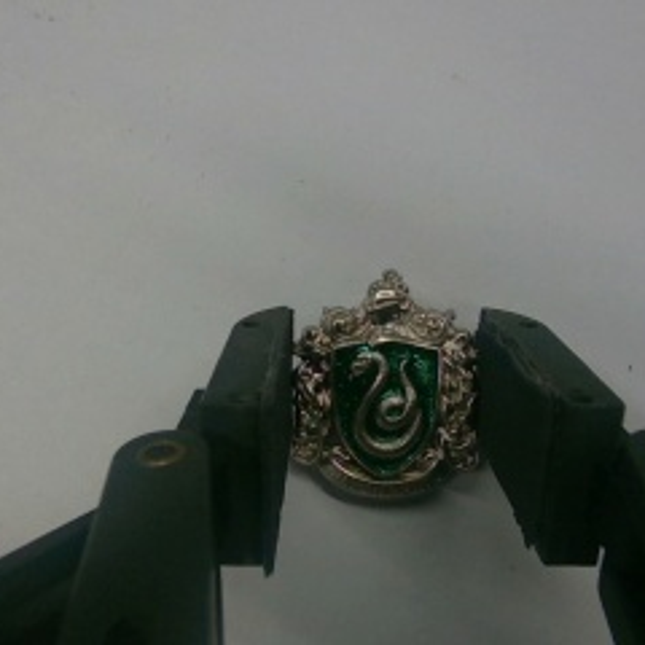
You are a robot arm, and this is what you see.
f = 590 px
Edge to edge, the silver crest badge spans 1.1 inches.
